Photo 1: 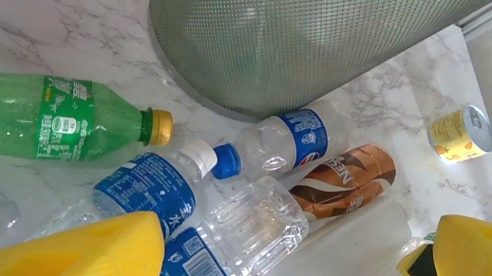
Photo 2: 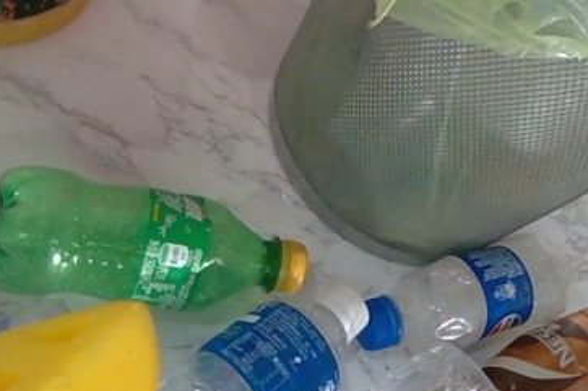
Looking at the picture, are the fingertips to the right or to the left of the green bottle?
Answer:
right
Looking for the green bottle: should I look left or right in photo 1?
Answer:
left
